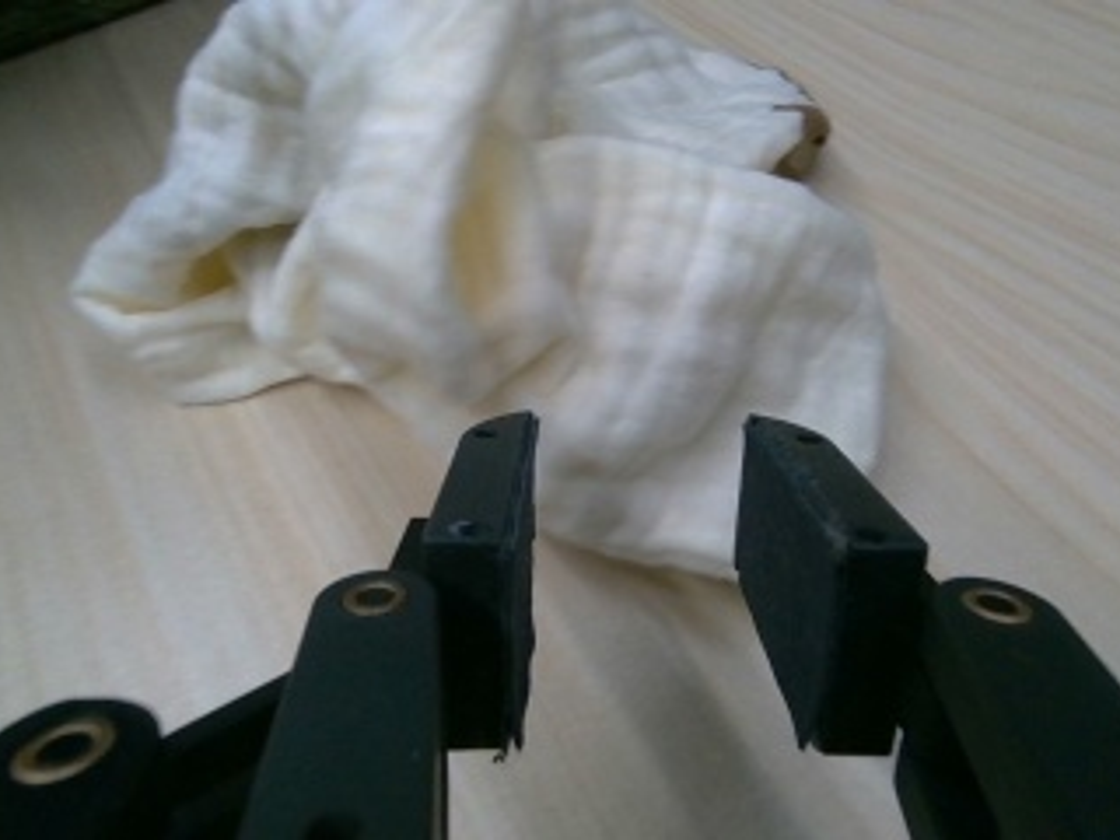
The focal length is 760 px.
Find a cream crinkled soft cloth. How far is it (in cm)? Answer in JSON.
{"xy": [505, 264], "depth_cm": 12.3}
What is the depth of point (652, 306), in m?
0.114
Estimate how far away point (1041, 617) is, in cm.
6.4
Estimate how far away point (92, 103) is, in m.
0.251
